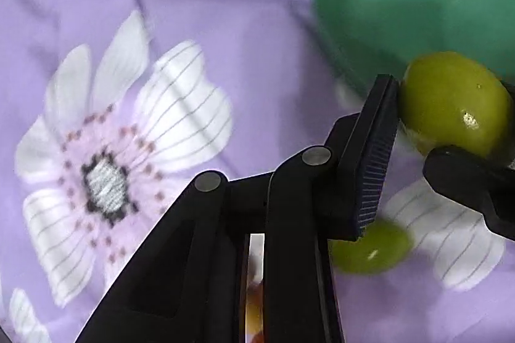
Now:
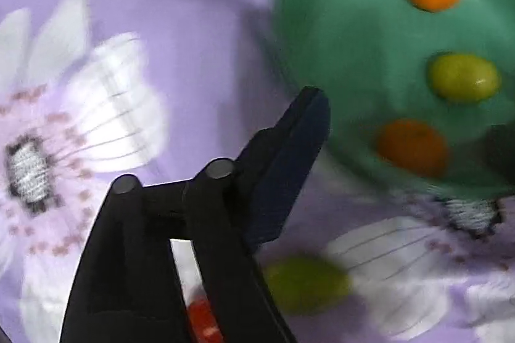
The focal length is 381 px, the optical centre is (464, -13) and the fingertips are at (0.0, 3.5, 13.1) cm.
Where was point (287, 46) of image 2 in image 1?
[331, 28]
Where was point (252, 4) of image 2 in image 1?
out of view
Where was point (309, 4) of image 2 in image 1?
out of view
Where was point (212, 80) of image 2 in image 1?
[266, 69]
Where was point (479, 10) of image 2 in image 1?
out of view
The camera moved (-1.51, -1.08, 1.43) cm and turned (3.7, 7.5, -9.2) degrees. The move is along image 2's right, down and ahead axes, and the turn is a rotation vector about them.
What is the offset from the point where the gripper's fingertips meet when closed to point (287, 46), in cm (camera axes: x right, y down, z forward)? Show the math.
Same point in image 1: (331, 28)
Lens distortion: too large to triangulate
Depth by eye ≈ 16.5 cm
Right of the camera ≈ -8.4 cm
Down from the camera ≈ 2.8 cm
From the fingertips = (right, down, depth) - fingertips = (-8.4, 2.8, 16.5) - (0.0, 3.5, 13.1) = (-8.4, -0.7, 3.4) cm
Is that point where the fingertips would close? no
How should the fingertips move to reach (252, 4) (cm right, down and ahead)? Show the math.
Same point in image 1: out of view, so can't triangulate
Depth by eye ≈ 23.4 cm
Right of the camera ≈ -14.6 cm
Down from the camera ≈ 1.1 cm
From the fingertips = (right, down, depth) - fingertips = (-14.6, 1.1, 23.4) - (0.0, 3.5, 13.1) = (-14.6, -2.4, 10.3) cm
Is that point where the fingertips would close? no
